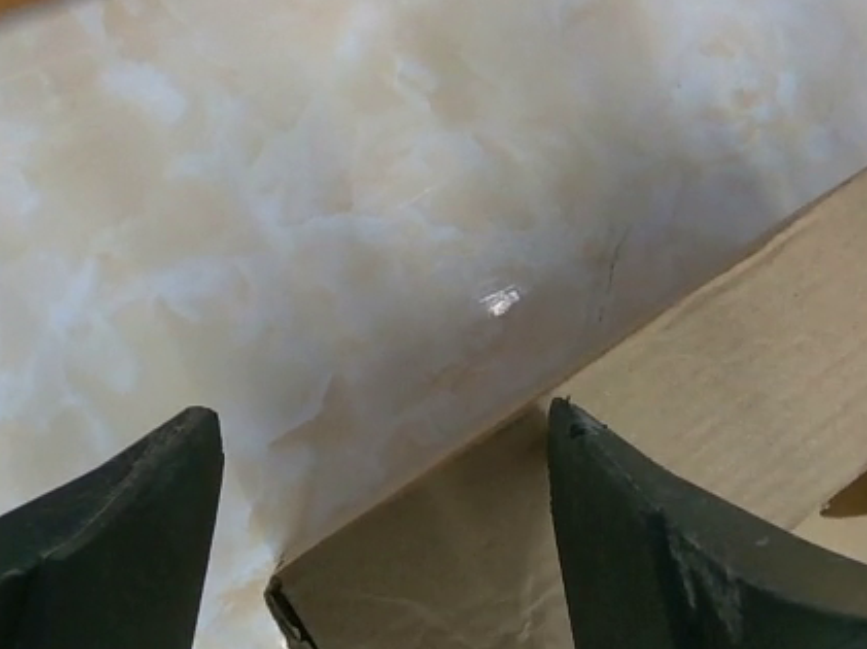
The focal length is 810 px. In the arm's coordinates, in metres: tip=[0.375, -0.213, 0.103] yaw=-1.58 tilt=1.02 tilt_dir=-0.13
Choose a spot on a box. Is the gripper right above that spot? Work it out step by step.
Box: at (847, 363)
Going straight down, the gripper lands at: (327, 430)
Gap right in the picture ≈ 0.093 m
Gap up in the picture ≈ 0.013 m
Picture right, in the arm's axes = (cos(yaw), sin(yaw)) = (cos(-1.58), sin(-1.58)) = (-0.009, -1.000)
Picture up, in the arm's axes = (-sin(yaw), cos(yaw)) = (1.000, -0.009)
Move = gap right × picture right + gap up × picture up = 0.093 × (-0.009, -1.000) + 0.013 × (1.000, -0.009) = (0.012, -0.093) m
Target = tip + move = (0.375, -0.213) + (0.012, -0.093) = (0.387, -0.306) m
Distance to move = √(0.012² + (-0.093)²) = 0.094 m
Lined up (within 0.02 m)? 0.094 ≥ 0.02, so no
